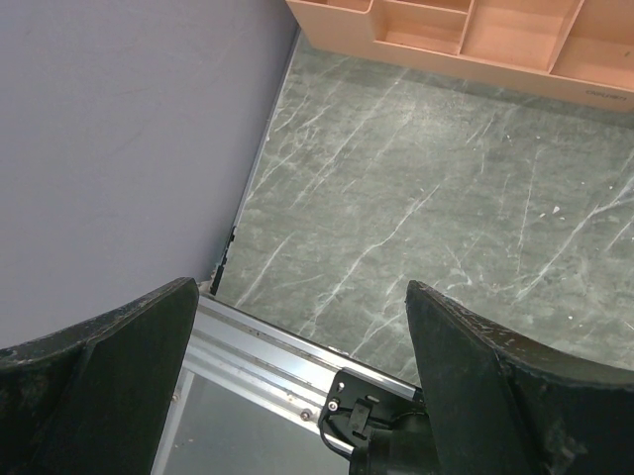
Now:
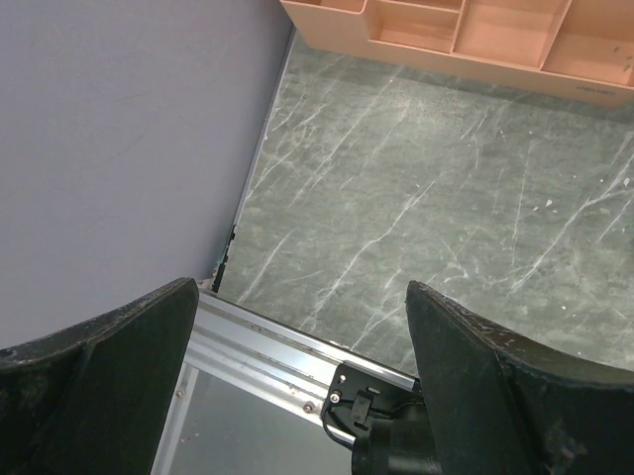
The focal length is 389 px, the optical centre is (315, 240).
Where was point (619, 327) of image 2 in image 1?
[628, 338]
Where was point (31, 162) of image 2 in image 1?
[23, 156]
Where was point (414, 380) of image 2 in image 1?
[415, 389]
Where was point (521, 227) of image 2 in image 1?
[527, 233]
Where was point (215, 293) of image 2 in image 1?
[213, 295]
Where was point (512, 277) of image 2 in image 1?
[517, 285]
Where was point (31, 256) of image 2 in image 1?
[22, 254]
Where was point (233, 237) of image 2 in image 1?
[232, 238]
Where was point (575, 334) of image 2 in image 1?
[581, 345]
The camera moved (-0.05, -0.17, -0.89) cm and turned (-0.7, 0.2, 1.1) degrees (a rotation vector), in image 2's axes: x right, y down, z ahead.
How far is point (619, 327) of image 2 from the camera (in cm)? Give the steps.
Same point in image 1: (628, 338)
Lens distortion: small
Without the rotation = (628, 338) rotated by (0.7, -0.2, -1.1) degrees = (627, 327)
Parallax in x = 627 − 619 = 8 px, too small to triangulate
Depth by eye ≈ 35.7 cm
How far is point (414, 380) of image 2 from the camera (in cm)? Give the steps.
Same point in image 1: (415, 389)
Lens distortion: small
Without the rotation = (415, 389) rotated by (0.7, -0.2, -1.1) degrees = (416, 382)
Parallax in x = 416 − 414 = 2 px, too small to triangulate
Depth by eye ≈ 40.5 cm
